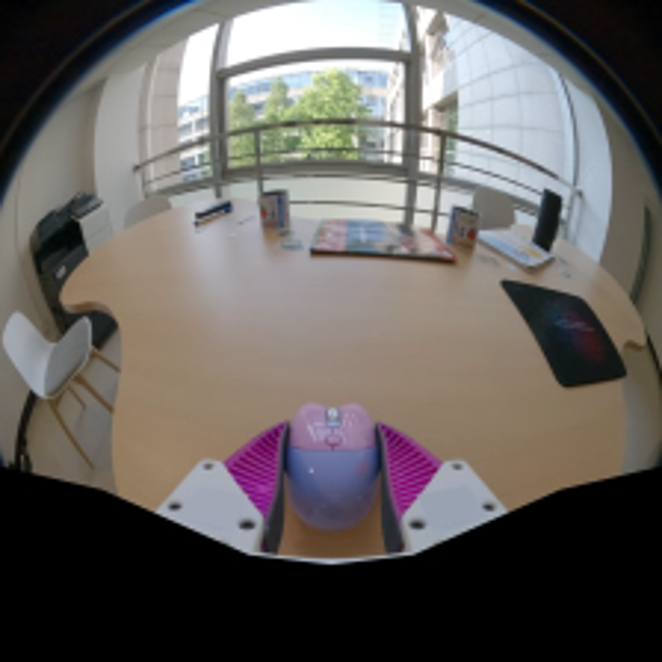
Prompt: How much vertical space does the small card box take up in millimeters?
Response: 84 mm

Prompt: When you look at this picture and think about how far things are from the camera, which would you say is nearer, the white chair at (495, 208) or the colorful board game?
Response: the colorful board game

